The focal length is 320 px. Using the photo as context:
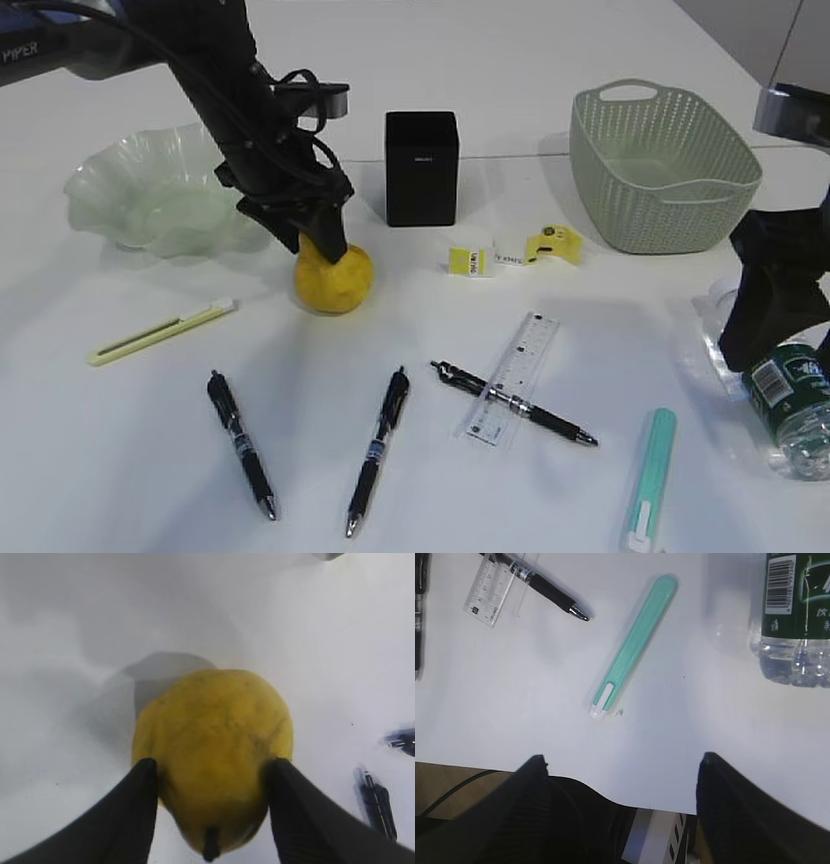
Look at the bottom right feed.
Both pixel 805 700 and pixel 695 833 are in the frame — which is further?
pixel 695 833

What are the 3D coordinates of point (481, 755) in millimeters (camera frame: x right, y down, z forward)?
(-151, 62, 339)

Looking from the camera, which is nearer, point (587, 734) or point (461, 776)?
point (587, 734)

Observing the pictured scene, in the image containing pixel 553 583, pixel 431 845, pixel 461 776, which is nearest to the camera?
pixel 431 845

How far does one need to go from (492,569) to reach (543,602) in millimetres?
45

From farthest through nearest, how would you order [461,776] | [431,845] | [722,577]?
[461,776]
[722,577]
[431,845]

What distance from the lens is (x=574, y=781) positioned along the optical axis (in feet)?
1.099

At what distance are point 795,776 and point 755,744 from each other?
0.041 meters

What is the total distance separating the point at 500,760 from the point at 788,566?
0.997ft

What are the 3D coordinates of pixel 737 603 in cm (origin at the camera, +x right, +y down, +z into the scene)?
(8.2, -6.7, 23.3)

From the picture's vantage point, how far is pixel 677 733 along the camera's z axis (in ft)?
0.904

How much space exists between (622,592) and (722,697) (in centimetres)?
11.5

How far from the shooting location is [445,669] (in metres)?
0.315

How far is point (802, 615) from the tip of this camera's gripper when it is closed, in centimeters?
13.3

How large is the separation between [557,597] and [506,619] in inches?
2.30

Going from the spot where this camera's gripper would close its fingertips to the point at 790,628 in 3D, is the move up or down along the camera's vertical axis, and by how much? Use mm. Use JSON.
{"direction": "up", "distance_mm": 64}

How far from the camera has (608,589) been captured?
251 millimetres

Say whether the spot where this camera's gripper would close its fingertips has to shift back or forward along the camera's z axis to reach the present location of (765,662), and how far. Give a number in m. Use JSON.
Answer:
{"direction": "forward", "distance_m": 0.083}

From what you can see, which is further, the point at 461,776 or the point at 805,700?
the point at 461,776

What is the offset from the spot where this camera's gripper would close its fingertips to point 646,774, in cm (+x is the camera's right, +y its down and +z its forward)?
(2.2, 4.7, 17.5)

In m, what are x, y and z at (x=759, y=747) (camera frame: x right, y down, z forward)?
(0.110, 0.041, 0.262)

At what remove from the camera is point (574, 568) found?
25.3cm

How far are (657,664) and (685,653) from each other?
0.024m

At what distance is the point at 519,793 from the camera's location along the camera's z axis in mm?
89

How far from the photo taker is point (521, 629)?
28.0 centimetres

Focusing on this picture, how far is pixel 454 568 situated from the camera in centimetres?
27.8

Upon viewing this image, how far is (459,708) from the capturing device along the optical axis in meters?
0.326
